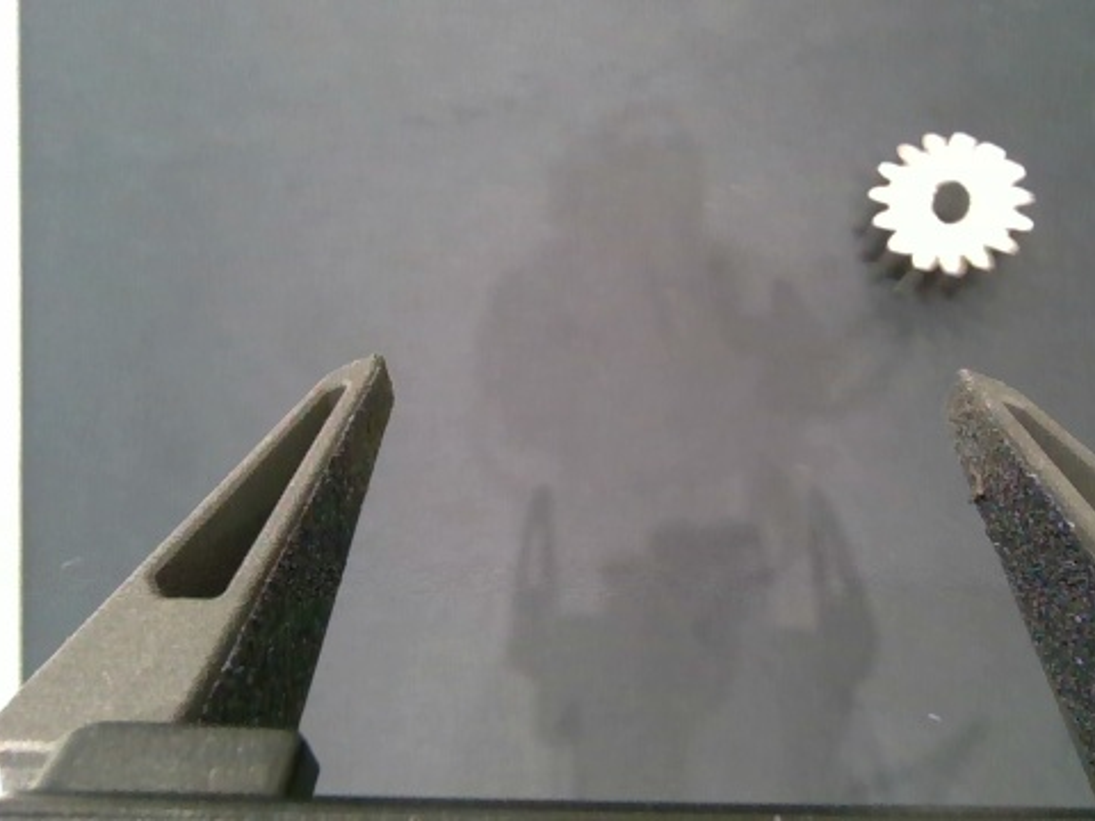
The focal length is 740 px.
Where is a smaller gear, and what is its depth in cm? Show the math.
Position in the image: (950, 194)
Edge pixels: (884, 209), (1032, 198)
Size in the image = sqrt((1032 - 884)**2 + (209 - 198)**2) = 148 px
True size ~ 5.0 cm
Distance from the camera = focal length * true size / size in the image = 740 * 5.0 / 148 = 25.0 cm
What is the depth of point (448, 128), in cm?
30.6
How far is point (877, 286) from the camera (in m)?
0.28
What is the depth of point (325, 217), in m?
0.31
